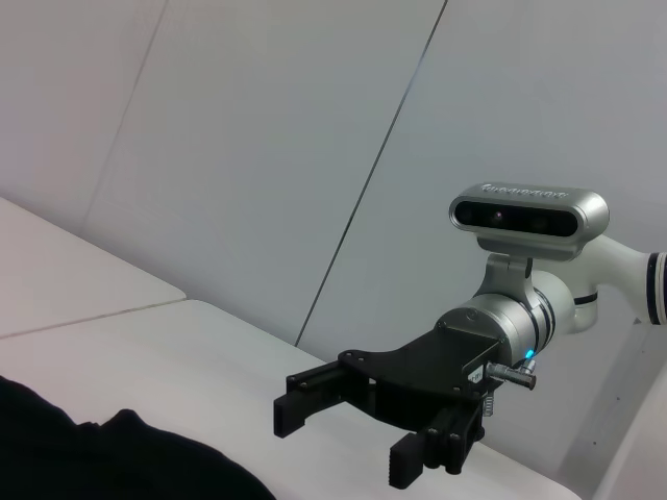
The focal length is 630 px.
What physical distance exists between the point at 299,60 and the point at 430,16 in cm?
18.4

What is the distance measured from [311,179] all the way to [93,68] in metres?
0.36

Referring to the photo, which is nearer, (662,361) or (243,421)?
(243,421)

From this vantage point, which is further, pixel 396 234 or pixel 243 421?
pixel 396 234

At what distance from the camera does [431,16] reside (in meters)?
0.84

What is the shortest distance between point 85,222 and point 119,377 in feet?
1.46

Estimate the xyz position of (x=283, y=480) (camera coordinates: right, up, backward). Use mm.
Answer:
(-35, -187, -524)

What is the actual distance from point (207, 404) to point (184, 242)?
37.9 cm

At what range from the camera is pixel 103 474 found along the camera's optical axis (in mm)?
417

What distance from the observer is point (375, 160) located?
34.30 inches

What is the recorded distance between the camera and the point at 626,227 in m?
0.82

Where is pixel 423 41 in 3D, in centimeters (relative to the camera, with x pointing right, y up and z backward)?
(12.9, 28.1, -84.6)

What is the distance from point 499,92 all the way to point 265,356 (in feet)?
1.50

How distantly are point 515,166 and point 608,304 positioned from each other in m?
0.21

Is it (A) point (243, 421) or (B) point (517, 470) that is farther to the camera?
(B) point (517, 470)

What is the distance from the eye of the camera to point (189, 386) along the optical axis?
2.029ft

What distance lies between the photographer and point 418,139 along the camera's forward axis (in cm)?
85.8

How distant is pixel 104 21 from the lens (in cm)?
91.9

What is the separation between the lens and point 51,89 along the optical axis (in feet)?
3.09

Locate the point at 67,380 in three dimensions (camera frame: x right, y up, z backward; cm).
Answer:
(-21.6, -10.6, -53.3)

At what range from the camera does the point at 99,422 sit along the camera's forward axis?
1.614ft
